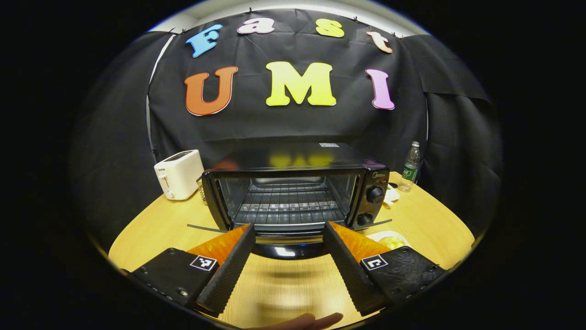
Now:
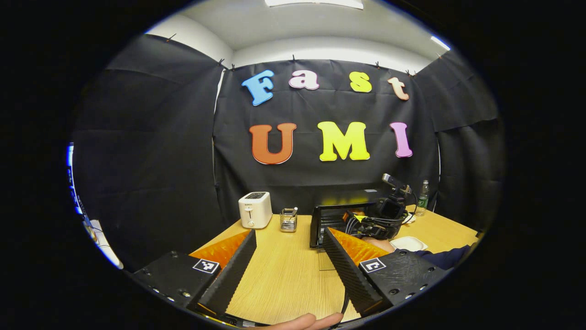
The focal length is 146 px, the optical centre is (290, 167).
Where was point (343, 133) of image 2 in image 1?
[300, 73]
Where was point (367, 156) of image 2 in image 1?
[332, 102]
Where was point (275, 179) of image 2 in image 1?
[212, 133]
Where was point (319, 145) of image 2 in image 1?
[267, 87]
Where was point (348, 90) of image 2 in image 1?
[312, 33]
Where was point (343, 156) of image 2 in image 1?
[299, 100]
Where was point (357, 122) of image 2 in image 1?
[321, 63]
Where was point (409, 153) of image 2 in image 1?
[390, 106]
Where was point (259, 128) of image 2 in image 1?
[195, 78]
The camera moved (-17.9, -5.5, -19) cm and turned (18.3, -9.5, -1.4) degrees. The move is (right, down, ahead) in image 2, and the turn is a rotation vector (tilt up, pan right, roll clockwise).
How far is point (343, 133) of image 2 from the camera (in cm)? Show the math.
In image 1: (300, 73)
Lens distortion: too large to triangulate
Depth ≈ 86.9 cm
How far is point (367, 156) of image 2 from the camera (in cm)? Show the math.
In image 1: (332, 102)
Lens distortion: too large to triangulate
Depth ≈ 83.6 cm
